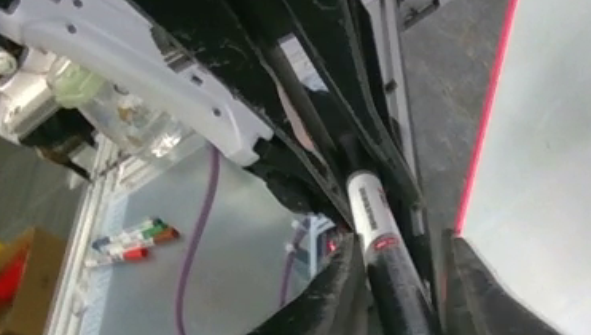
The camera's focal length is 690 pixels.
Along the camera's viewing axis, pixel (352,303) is 4.2in out.
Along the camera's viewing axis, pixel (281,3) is 7.6in out.
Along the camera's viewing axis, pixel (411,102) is 26.7in out.
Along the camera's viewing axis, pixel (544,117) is 13.6in out.
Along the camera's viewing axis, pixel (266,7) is 7.7in out.
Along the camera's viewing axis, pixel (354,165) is 8.3in out.
